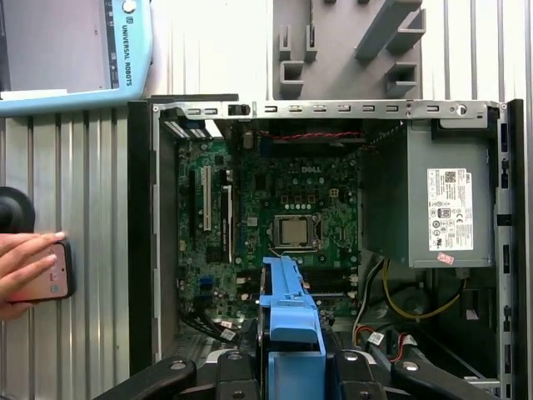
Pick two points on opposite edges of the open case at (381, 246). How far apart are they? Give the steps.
True span ≈ 35.5 cm
Endpoints: (129, 241), (524, 249)
Apparent span = √((524 - 129)² + (249 - 241)²) = 395 px
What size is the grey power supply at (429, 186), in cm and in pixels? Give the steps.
True span ≈ 13.7 cm
Endpoints: (429, 122), (429, 267)
Apparent span = 267 - 122 = 145 px
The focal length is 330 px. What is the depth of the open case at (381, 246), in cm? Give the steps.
Depth = focal length × true span / apparent span = 330 × 35.5 / 395 = 29.7 cm
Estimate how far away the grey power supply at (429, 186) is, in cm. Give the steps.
Depth = focal length × true span / apparent span = 330 × 13.7 / 145 = 31.2 cm
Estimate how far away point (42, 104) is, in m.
0.433
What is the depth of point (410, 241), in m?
0.309
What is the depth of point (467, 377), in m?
0.319
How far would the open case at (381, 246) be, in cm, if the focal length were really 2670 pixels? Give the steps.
Depth = focal length × true span / apparent span = 2670 × 35.5 / 395 = 240.0 cm
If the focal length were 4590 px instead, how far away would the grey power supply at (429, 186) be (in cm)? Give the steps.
Depth = focal length × true span / apparent span = 4590 × 13.7 / 145 = 433.7 cm
